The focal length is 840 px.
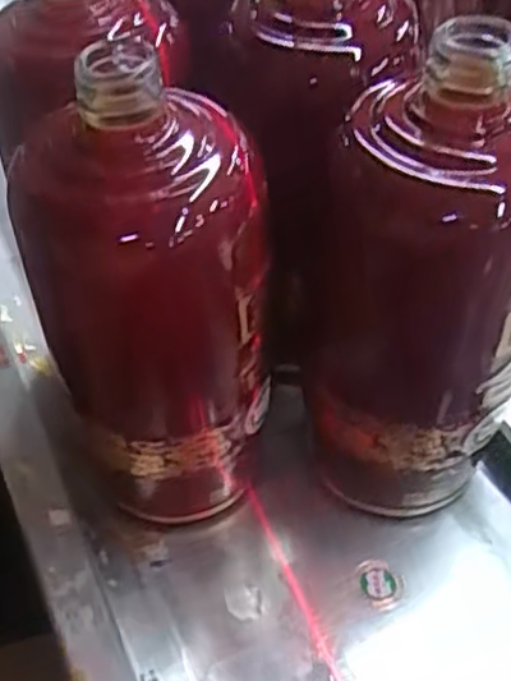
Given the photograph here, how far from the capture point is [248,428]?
0.32m

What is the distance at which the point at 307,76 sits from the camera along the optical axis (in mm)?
314

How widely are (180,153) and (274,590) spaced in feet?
0.58

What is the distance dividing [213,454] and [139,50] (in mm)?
154

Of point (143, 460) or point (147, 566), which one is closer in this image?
point (143, 460)

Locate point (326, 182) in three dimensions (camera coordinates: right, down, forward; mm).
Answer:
(23, -52, 286)

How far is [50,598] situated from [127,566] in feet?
0.11

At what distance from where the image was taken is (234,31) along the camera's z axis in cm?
33.2

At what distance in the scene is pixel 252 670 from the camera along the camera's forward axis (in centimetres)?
31.3

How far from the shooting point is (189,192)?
249mm

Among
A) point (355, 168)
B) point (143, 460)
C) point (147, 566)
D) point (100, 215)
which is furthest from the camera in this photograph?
point (147, 566)

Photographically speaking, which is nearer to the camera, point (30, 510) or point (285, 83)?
point (285, 83)

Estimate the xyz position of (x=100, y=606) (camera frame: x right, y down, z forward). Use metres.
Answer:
(-0.062, 0.106, 0.324)

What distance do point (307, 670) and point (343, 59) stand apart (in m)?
0.23

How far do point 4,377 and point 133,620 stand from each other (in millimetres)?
149

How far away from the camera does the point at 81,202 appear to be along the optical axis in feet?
0.81

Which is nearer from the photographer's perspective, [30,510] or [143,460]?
[143,460]

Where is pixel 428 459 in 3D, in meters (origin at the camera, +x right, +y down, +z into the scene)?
(0.065, 0.045, 0.319)

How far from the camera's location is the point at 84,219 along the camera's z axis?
0.808ft

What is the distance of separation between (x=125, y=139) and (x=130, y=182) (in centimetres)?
1.3

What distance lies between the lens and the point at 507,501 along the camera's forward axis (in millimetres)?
367

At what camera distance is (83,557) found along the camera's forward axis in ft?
1.10

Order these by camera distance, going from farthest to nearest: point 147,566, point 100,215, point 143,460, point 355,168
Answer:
point 147,566 > point 143,460 > point 355,168 > point 100,215
